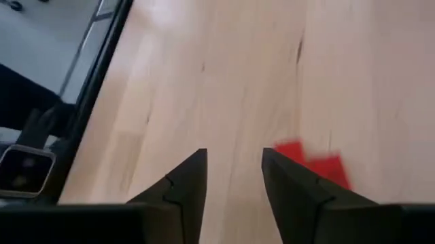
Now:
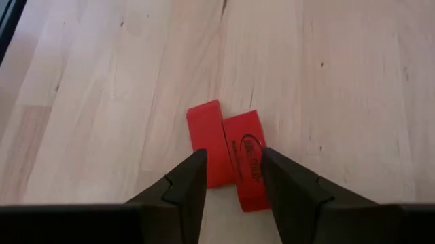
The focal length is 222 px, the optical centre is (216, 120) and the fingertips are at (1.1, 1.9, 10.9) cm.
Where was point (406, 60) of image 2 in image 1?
out of view
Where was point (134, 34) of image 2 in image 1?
[215, 78]
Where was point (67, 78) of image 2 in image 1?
[156, 114]
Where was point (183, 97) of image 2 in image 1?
[265, 135]
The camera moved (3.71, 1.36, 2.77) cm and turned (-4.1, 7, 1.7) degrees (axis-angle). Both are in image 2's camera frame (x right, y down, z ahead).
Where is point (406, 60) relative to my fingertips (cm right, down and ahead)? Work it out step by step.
Match in image 1: out of view, so can't triangulate
Depth by eye ≈ 10.9 cm
Right of the camera = (x - centre x) × depth / focal length = (406 - 216) × 10.9 / 222 = 9.3 cm
Down from the camera = (y - centre y) × depth / focal length = (60 - 120) × 10.9 / 222 = -2.9 cm
Offset = (right, down, depth) - fingertips = (9.3, -2.9, 10.9) - (1.1, 1.9, 10.9) = (8.2, -4.8, 0.0) cm
If I closed now, would that point be between the fingertips? no
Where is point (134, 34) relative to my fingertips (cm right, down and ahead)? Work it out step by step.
Match in image 1: (215, 78)
Lens distortion: small
Without the rotation = (215, 78) rotated by (4.1, -7, -1.7) degrees = (186, 61)
Shift in x = 186 - 134 = 52 px
Pixels from centre = 186 - 216 = -30 px
Depth = (focal length × move right - pixels from centre × move ahead) / shift = (222 × 3.71 - (-30) × 2.77) / 52 = (823.62 - (-83.1)) / 52 = 906.72 / 52 = 17.4 cm
Right of the camera = (x - centre x) × depth / focal length = (134 - 216) × 17.4 / 222 = -6.4 cm
Down from the camera = (y - centre y) × depth / focal length = (34 - 120) × 17.4 / 222 = -6.7 cm
Offset = (right, down, depth) - fingertips = (-6.4, -6.7, 17.4) - (1.1, 1.9, 10.9) = (-7.5, -8.6, 6.5) cm
If I closed now, would that point be between the fingertips? no
